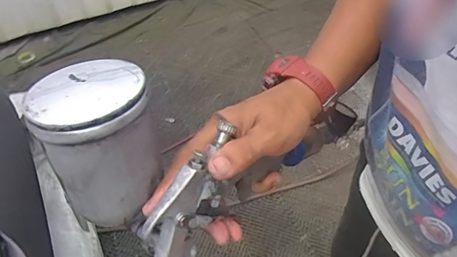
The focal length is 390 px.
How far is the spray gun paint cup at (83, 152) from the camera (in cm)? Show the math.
Opposite edges: (100, 59), (100, 227)
True size ≈ 12.2 cm
Apparent size = 227 - 59 = 168 px
Depth = focal length × true size / apparent size = 390 × 12.2 / 168 = 28.3 cm
